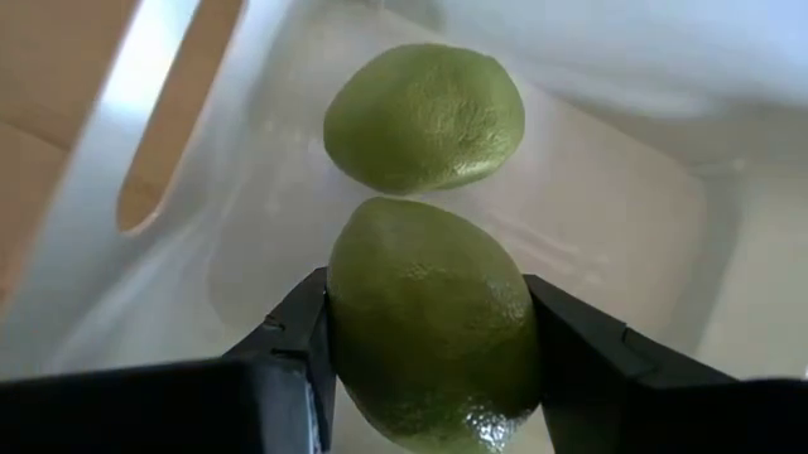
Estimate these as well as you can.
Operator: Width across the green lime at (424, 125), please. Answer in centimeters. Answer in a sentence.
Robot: The span of the green lime at (424, 125) from edge to edge is 4.0 centimetres.
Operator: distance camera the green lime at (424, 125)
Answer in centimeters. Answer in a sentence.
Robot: Looking through the camera, the green lime at (424, 125) is about 10.7 centimetres away.
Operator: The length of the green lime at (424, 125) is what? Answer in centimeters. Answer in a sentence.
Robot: Taking its longest dimension, the green lime at (424, 125) measures about 5.9 centimetres.
